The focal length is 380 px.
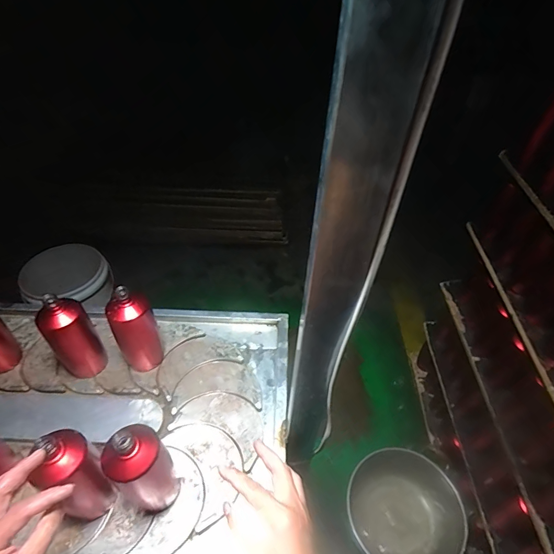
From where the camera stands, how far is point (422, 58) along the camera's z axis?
0.809 feet

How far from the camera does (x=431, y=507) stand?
3.610 feet

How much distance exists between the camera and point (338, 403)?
1.533 metres

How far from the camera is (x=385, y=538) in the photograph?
110.9cm

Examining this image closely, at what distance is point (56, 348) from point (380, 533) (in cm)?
104.1

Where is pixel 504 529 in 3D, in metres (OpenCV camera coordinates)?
(0.563, 0.625, 0.921)

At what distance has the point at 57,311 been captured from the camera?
0.686 m

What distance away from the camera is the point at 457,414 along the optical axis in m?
1.161

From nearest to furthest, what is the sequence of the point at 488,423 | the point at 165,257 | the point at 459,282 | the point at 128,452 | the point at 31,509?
1. the point at 31,509
2. the point at 128,452
3. the point at 488,423
4. the point at 459,282
5. the point at 165,257

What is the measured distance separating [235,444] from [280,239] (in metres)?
1.420

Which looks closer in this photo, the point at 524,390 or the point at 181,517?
the point at 181,517

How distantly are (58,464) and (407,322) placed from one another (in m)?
1.519

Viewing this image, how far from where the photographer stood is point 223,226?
1.951 metres

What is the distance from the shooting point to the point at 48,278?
4.518ft

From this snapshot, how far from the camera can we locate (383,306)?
4.965ft

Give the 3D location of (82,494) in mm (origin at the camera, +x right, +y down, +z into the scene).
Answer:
(-307, 344, 600)

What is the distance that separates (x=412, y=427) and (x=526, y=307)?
3.068ft

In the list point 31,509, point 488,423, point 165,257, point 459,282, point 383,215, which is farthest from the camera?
point 165,257

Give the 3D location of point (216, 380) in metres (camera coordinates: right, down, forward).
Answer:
(-0.128, 0.219, 0.801)

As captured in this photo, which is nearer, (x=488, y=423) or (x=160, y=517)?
(x=160, y=517)

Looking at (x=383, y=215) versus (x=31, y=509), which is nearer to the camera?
(x=383, y=215)

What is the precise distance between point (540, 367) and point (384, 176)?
69.5 cm

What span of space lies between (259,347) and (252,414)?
168 millimetres
